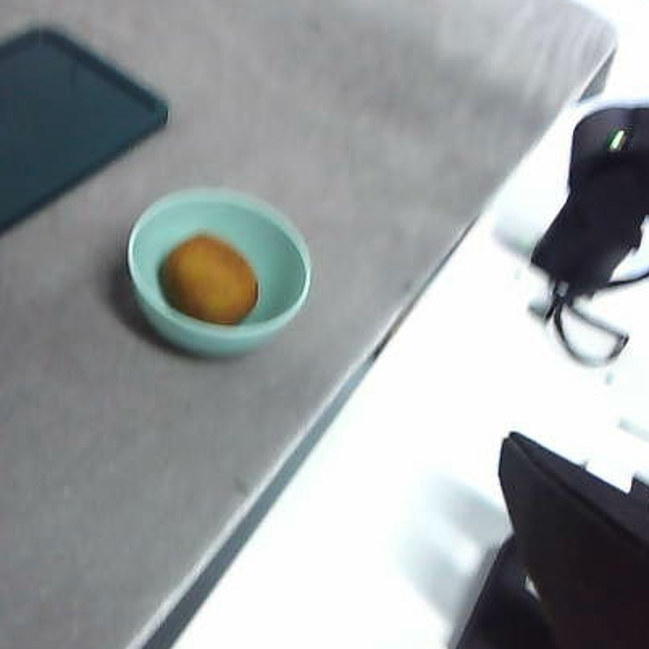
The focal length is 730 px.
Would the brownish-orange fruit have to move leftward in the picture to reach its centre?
no
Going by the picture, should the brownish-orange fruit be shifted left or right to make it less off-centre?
right
